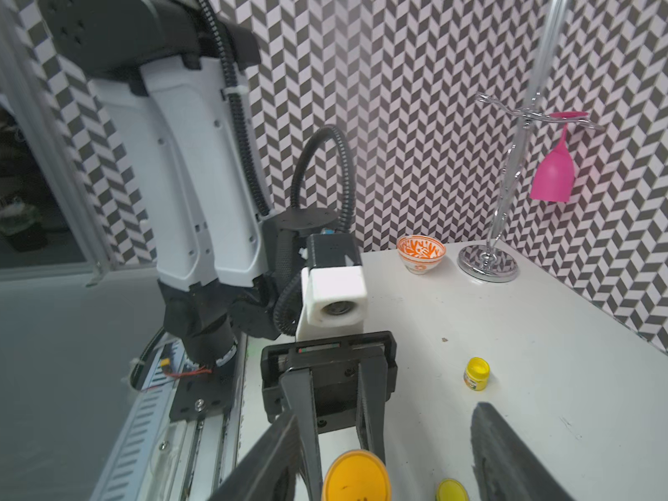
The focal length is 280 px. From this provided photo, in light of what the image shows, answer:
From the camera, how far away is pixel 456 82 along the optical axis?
63.8 cm

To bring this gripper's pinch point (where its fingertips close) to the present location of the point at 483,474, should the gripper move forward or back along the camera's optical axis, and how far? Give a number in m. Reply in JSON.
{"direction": "back", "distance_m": 0.033}

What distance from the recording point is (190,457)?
13.05 inches

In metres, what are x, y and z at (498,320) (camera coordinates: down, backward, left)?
(0.132, -0.525, -0.336)

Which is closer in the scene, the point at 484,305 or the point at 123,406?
the point at 123,406

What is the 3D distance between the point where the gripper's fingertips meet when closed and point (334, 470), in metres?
0.068

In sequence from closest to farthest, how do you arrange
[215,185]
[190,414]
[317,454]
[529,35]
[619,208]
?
[317,454] → [215,185] → [190,414] → [619,208] → [529,35]

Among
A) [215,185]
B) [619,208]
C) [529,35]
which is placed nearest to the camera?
[215,185]

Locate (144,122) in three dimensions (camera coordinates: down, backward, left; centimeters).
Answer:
(-10.1, -26.6, 15.8)

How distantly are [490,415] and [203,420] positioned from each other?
1.298 ft

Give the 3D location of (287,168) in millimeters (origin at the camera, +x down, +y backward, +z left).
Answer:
(-170, -655, 96)

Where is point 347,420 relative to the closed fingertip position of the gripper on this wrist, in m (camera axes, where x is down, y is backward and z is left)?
(0.075, -0.131, 0.002)

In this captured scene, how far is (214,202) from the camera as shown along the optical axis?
273mm

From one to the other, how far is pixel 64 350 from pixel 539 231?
3.234ft

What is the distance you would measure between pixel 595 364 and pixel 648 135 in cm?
39.7

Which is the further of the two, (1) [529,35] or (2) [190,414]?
(1) [529,35]

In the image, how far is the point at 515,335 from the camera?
0.488 metres

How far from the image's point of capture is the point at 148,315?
1.761 feet

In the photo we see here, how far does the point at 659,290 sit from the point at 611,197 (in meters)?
0.186

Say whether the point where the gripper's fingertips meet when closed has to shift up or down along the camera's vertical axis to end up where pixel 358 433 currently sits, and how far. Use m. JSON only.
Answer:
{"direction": "down", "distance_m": 0.075}

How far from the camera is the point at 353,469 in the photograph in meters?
0.138

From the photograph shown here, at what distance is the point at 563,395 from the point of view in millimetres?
380

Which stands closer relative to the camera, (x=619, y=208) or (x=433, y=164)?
(x=619, y=208)

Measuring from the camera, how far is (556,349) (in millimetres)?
458

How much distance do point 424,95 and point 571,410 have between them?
63.6 cm

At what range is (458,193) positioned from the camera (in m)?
0.758

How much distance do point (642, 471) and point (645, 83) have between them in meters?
0.582
